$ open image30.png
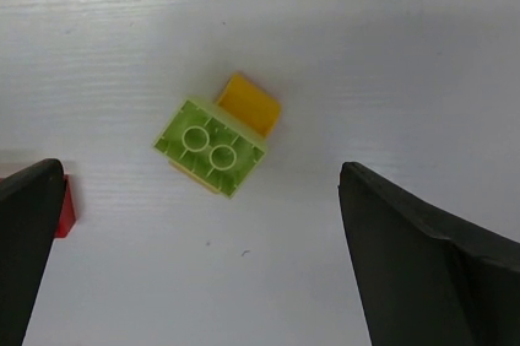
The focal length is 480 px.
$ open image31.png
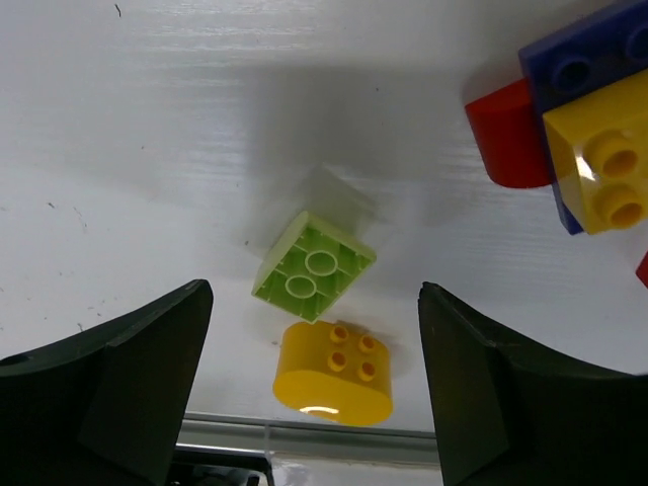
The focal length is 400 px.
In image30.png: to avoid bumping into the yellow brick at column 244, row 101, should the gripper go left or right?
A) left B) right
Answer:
A) left
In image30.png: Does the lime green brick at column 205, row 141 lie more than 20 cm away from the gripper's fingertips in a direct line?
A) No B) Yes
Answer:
A) No
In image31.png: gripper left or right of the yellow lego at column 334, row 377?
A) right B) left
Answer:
B) left
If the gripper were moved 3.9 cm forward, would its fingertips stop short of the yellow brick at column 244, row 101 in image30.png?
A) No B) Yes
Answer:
B) Yes
